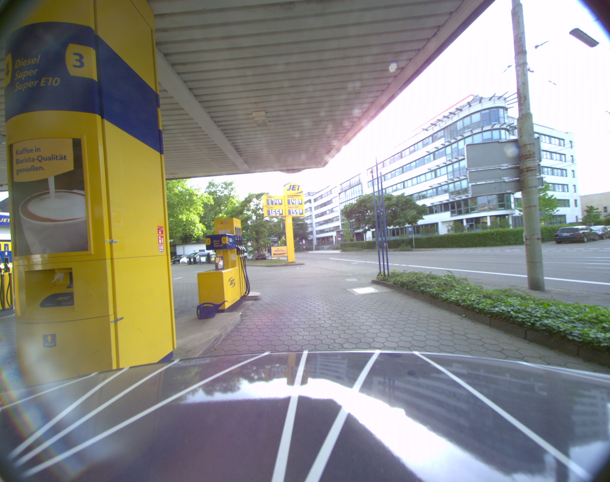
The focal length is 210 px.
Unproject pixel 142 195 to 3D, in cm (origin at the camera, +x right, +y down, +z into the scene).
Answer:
(-187, -54, 245)

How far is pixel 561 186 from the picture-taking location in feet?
142

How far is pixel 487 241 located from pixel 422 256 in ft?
33.4

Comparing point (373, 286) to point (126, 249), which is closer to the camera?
point (126, 249)

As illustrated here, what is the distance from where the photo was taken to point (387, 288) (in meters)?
7.25

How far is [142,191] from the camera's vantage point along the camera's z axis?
2471mm

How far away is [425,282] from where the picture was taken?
20.8 ft

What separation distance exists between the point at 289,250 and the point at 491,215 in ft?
100

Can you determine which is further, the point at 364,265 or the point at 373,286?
the point at 364,265

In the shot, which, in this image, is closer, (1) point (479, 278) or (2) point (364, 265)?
(1) point (479, 278)

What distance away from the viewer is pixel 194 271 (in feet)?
63.0

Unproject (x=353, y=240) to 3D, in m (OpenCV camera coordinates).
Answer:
(12.24, -0.85, 55.75)

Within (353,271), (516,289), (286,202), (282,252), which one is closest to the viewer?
(516,289)

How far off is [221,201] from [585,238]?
215ft

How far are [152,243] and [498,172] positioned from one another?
8532mm

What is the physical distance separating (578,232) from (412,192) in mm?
23652

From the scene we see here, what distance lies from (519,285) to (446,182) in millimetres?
34164

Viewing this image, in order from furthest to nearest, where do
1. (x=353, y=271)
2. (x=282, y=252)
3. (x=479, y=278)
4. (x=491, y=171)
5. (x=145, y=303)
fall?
(x=282, y=252)
(x=353, y=271)
(x=479, y=278)
(x=491, y=171)
(x=145, y=303)

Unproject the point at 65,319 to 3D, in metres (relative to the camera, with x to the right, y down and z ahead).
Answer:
(-1.97, 0.63, 1.75)

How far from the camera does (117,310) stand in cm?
203

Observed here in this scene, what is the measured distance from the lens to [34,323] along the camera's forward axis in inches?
73.0

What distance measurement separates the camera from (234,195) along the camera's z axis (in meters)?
57.6

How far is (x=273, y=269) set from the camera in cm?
1809
